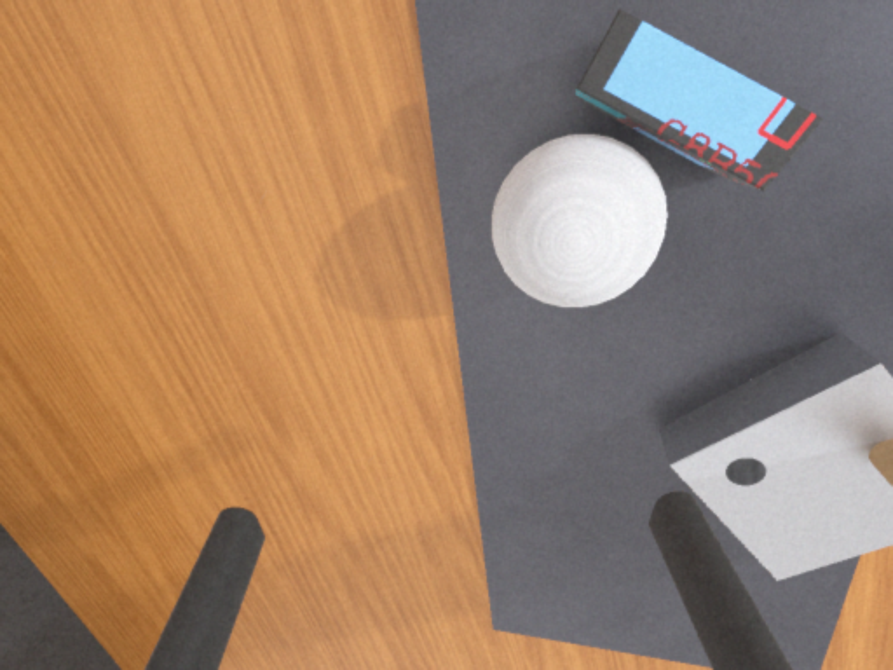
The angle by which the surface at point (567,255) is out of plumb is 81 deg.
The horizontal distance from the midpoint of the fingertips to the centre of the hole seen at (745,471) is 12.6 centimetres.
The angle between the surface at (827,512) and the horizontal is 0 deg.
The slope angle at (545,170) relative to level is 52 deg.
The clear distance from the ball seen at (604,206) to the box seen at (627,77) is 0.7 centimetres.
